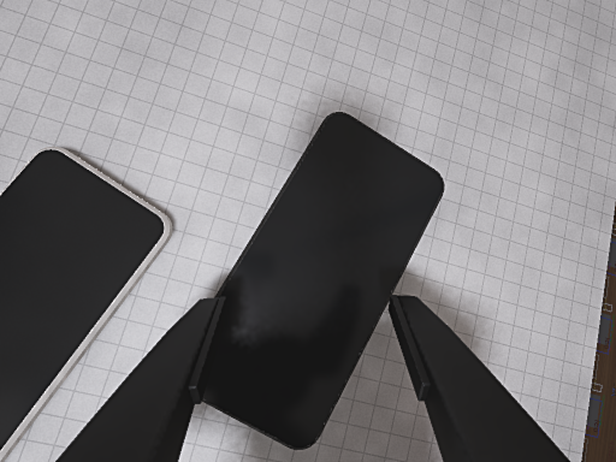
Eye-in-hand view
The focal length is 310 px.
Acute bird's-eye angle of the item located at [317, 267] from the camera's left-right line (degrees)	60
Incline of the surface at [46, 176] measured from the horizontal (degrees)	0
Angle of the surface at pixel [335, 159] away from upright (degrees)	90
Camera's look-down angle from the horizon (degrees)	79
